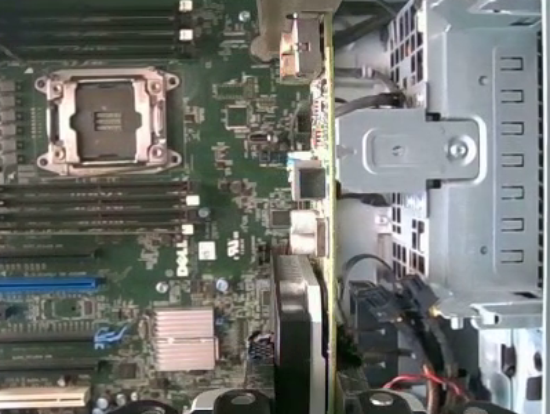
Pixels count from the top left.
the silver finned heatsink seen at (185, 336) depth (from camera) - 0.395 m.
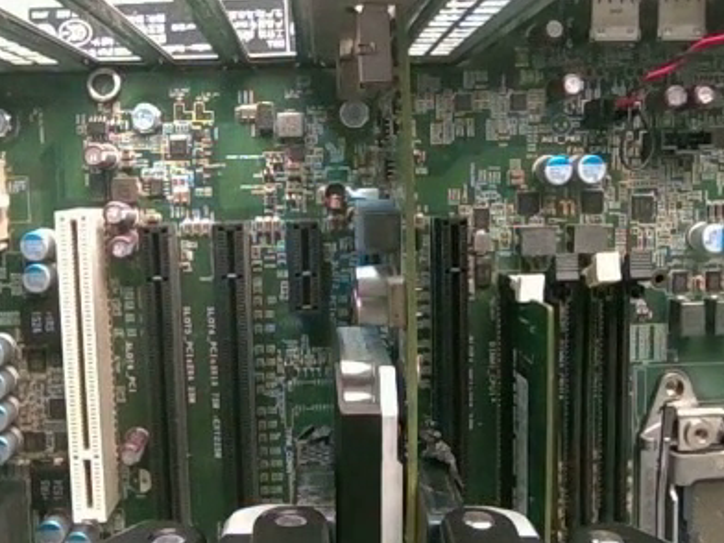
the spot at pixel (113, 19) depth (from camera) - 0.142 m.
